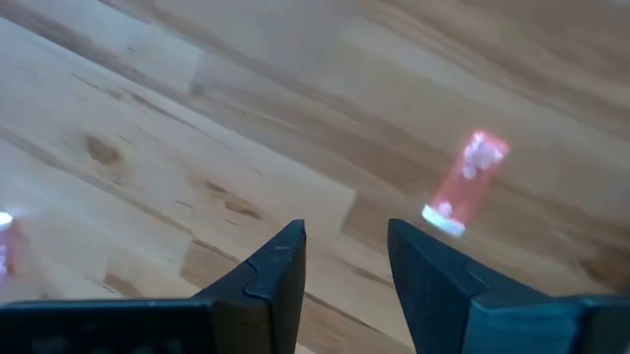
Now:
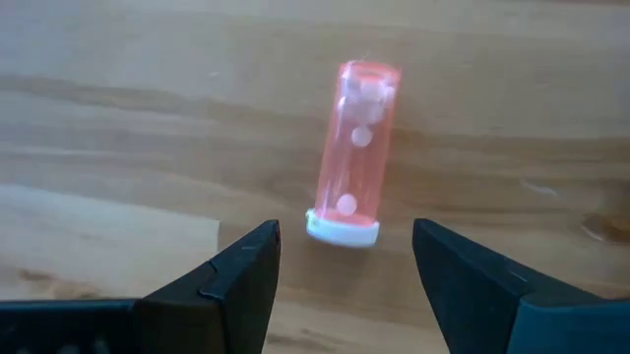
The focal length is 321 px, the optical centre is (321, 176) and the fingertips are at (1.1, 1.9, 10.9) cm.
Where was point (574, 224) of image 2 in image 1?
[571, 260]
